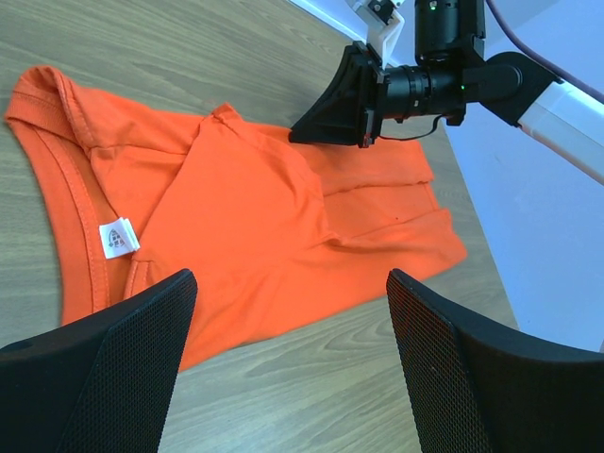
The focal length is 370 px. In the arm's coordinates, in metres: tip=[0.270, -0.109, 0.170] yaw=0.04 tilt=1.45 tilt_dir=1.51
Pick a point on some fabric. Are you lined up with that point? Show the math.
Fabric: at (290, 233)
Where the gripper would land if it went straight down: (141, 343)
Offset right in the picture ≈ 0.125 m
Offset up in the picture ≈ 0.133 m
Picture right, in the arm's axes = (cos(yaw), sin(yaw)) = (cos(0.04), sin(0.04)) = (0.999, 0.040)
Picture up, in the arm's axes = (-sin(yaw), cos(yaw)) = (-0.040, 0.999)
Move = offset right × picture right + offset up × picture up = 0.125 × (0.999, 0.040) + 0.133 × (-0.040, 0.999) = (0.120, 0.138) m
New position = tip + move = (0.270, -0.109) + (0.120, 0.138) = (0.390, 0.029) m
Distance to move = √(0.120² + 0.138²) = 0.183 m
Lined up (within 0.02 m)? 0.183 ≥ 0.02, so no
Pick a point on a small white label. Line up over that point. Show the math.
Small white label: at (118, 238)
Where the gripper would land if it went straight down: (141, 343)
Offset right in the picture ≈ -0.035 m
Offset up in the picture ≈ 0.066 m
Picture right, in the arm's axes = (cos(yaw), sin(yaw)) = (cos(0.04), sin(0.04)) = (0.999, 0.040)
Picture up, in the arm's axes = (-sin(yaw), cos(yaw)) = (-0.040, 0.999)
Move = offset right × picture right + offset up × picture up = -0.035 × (0.999, 0.040) + 0.066 × (-0.040, 0.999) = (-0.038, 0.065) m
New position = tip + move = (0.270, -0.109) + (-0.038, 0.065) = (0.232, -0.044) m
Distance to move = √((-0.038)² + 0.065²) = 0.075 m
Already lined up (within 0.02 m)? 0.075 ≥ 0.02, so no
